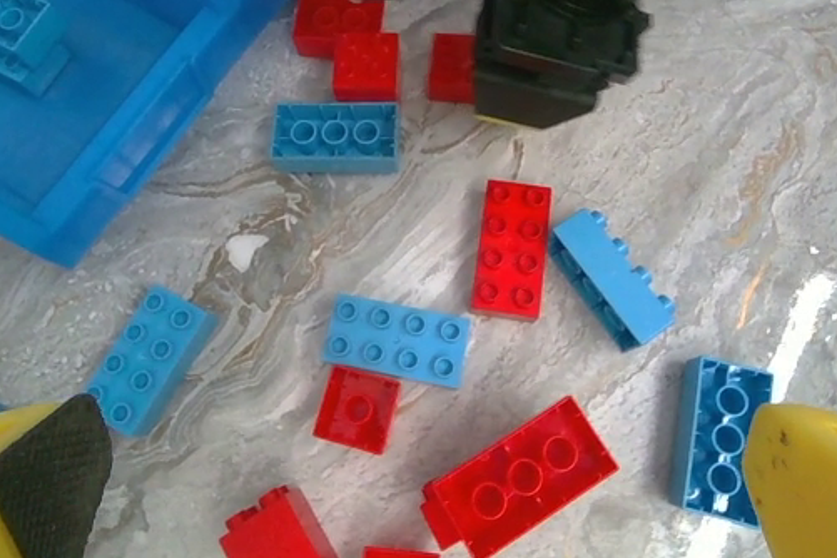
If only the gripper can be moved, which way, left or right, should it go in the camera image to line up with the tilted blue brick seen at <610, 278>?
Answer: Right.
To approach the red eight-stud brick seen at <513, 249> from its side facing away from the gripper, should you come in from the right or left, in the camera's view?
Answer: Right.
